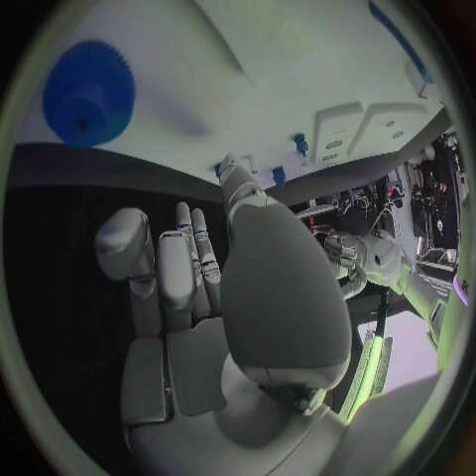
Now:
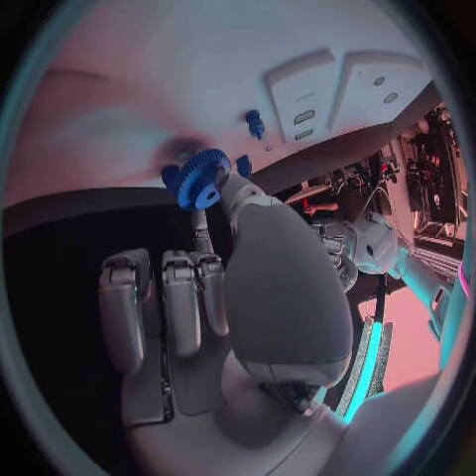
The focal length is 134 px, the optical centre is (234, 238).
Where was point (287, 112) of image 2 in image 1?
[324, 140]
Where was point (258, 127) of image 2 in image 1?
[304, 147]
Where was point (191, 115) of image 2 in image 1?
[262, 127]
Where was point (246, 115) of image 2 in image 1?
[294, 137]
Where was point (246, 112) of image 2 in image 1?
[294, 135]
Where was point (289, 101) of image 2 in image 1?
[328, 133]
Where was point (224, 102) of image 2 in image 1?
[287, 124]
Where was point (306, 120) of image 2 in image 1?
[335, 147]
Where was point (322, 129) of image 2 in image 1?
[343, 155]
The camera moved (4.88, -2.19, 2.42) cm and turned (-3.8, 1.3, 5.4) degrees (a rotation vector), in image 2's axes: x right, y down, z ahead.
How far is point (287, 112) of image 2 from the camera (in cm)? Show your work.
In image 1: (324, 140)
Lens distortion: too large to triangulate
Depth by eye ≈ 9.4 cm
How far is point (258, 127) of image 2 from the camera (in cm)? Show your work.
In image 1: (304, 147)
Lens distortion: too large to triangulate
Depth by eye ≈ 10.0 cm
